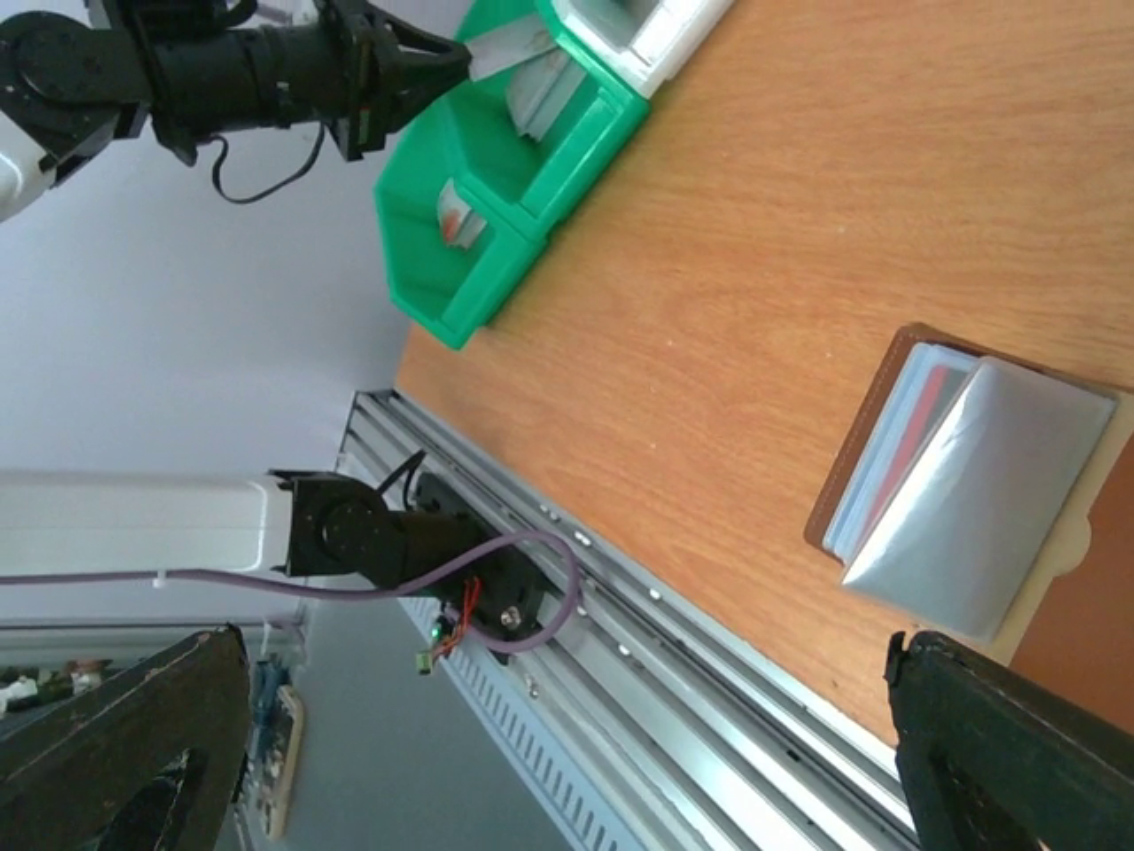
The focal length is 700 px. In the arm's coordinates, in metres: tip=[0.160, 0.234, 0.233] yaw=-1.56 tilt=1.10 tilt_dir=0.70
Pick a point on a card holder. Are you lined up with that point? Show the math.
Card holder: pixel (1065, 637)
Spot straight below the gripper: (1073, 650)
Gap right in the picture ≈ -0.002 m
Gap up in the picture ≈ 0.003 m
Picture right, in the arm's axes = (cos(yaw), sin(yaw)) = (cos(-1.56), sin(-1.56)) = (0.011, -1.000)
Picture up, in the arm's axes = (-sin(yaw), cos(yaw)) = (1.000, 0.011)
Move = gap right · picture right + gap up · picture up = -0.002 · (0.011, -1.000) + 0.003 · (1.000, 0.011) = (0.003, 0.002) m
Target = tip + move = (0.160, 0.234) + (0.003, 0.002) = (0.163, 0.236) m
Length of the move = √(0.003² + 0.002²) = 0.004 m
Lined up (within 0.02 m)? 0.004 < 0.02, so yes
